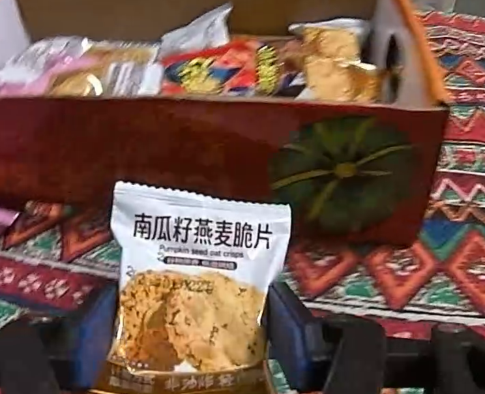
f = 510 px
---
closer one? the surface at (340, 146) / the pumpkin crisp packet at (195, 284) The pumpkin crisp packet at (195, 284)
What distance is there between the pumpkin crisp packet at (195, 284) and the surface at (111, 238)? About 4.0 inches
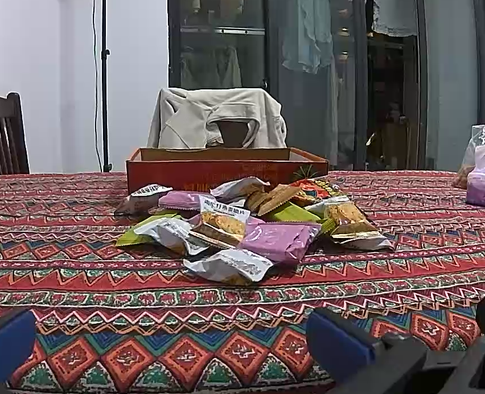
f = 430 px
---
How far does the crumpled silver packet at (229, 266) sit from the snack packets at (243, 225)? About 4.4 inches
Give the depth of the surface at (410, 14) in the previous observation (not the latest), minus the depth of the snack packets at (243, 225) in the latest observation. -8.3 inches
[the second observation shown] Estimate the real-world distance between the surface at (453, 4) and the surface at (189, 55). About 72.8 inches
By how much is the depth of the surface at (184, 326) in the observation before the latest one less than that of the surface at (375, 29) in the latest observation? 115.2 inches
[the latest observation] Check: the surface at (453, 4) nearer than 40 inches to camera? No
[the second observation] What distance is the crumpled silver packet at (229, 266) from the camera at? About 13.9 inches
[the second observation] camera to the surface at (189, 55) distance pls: About 90.3 inches
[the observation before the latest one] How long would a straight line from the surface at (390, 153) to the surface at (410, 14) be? About 4.4 inches
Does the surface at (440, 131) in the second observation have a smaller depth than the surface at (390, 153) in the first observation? No
